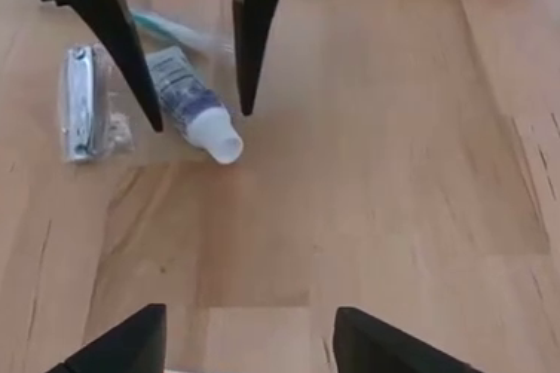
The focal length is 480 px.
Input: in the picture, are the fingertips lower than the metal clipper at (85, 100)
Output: yes
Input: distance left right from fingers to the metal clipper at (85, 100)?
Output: left 8.1 centimetres
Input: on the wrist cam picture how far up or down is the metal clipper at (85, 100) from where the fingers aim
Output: up 3.5 centimetres
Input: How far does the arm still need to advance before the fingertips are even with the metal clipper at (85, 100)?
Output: approximately 17.6 centimetres
